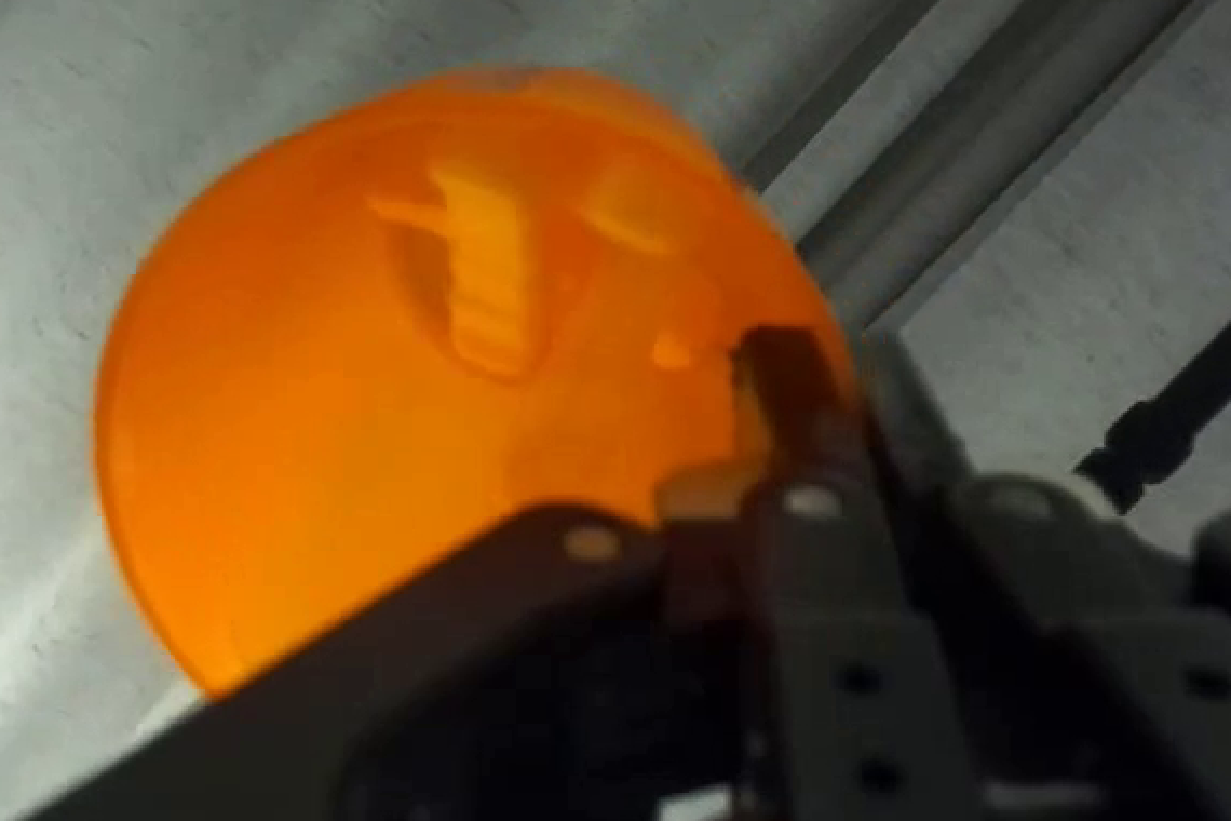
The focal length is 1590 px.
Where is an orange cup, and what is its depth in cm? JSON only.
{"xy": [443, 305], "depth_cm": 19.8}
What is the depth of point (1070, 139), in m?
1.16
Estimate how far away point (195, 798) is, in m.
0.09
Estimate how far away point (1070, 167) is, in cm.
110.0
